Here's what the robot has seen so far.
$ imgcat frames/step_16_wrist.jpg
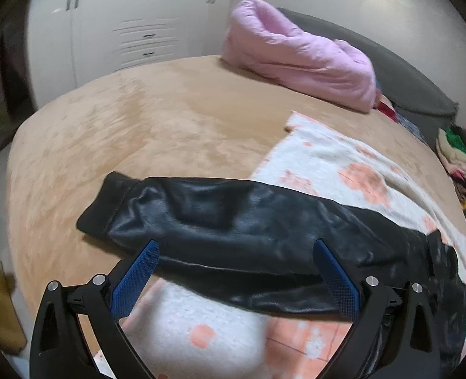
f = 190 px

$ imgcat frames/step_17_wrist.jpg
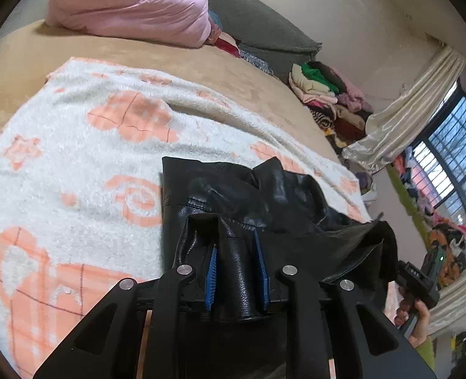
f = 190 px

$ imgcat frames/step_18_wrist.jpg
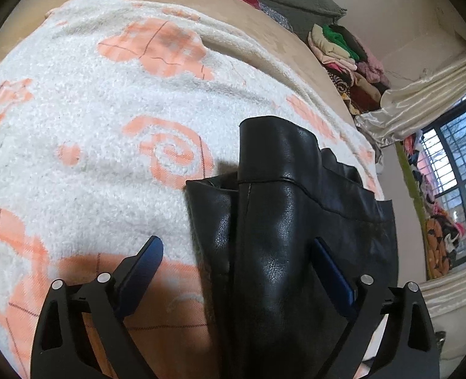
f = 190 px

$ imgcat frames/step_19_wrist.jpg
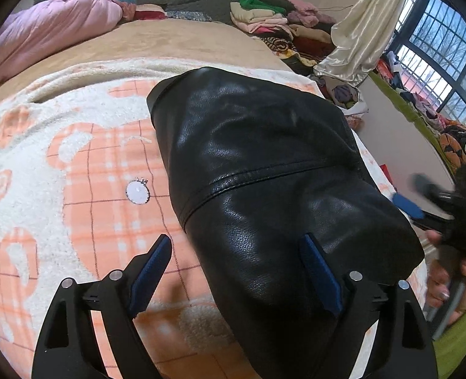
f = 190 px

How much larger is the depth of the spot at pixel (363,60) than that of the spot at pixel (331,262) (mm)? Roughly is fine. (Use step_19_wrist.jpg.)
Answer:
970
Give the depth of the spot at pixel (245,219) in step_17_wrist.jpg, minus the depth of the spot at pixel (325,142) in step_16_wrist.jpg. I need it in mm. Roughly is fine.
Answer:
-185
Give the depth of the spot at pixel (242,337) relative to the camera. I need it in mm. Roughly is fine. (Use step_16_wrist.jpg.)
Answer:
135
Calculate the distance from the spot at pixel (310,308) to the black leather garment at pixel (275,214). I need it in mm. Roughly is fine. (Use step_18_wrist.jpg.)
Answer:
68
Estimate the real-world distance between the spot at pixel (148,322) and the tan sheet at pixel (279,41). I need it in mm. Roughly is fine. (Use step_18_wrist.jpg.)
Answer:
873
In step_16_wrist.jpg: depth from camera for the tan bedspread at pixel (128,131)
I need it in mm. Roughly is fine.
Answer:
326
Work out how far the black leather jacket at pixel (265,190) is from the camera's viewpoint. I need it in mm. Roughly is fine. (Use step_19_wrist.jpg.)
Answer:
118
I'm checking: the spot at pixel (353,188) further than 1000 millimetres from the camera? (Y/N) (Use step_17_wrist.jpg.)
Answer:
N
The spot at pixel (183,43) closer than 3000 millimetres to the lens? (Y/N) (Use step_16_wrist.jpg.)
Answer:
Y
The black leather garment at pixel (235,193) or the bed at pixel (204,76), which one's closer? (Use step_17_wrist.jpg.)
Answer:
black leather garment
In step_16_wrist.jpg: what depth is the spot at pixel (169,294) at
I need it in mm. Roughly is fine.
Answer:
151
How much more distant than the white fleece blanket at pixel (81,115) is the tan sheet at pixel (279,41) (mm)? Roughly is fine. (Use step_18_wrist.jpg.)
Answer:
485
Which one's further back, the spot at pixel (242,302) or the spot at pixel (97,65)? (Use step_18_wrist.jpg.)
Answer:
spot at pixel (97,65)
